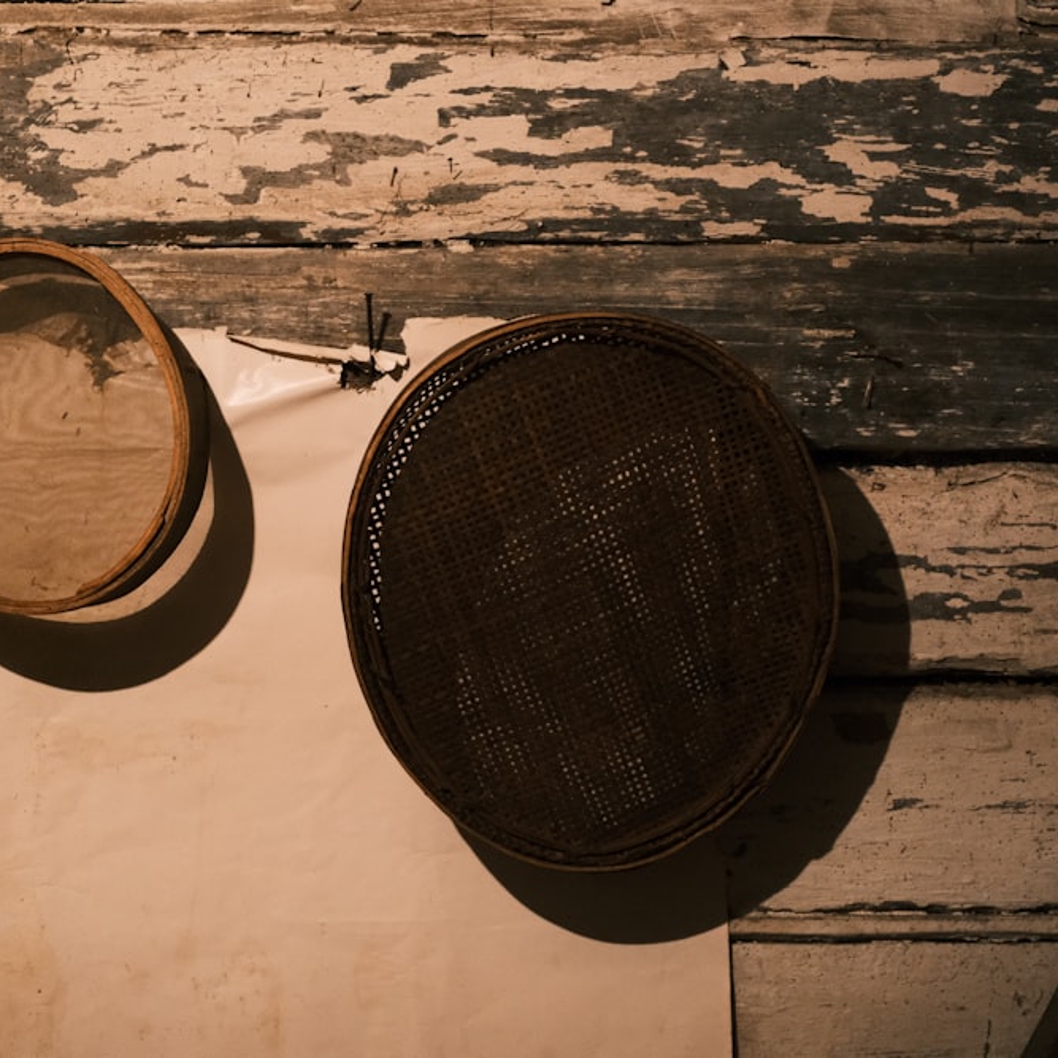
Compared to 900 millimetres, is the curved wooden rim at (820, 668) wider? True or false? false
Determine the physical width of the dark mesh sieve at (590, 587). (Unit: mm) Answer in a sentence. The dark mesh sieve at (590, 587) is approximately 387 millimetres in width.
What's the depth to the wooden hoop rim at (178, 400)? (Unit: mm) Answer in a sentence. Seen from the camera, the wooden hoop rim at (178, 400) lies at a depth of 968 millimetres.
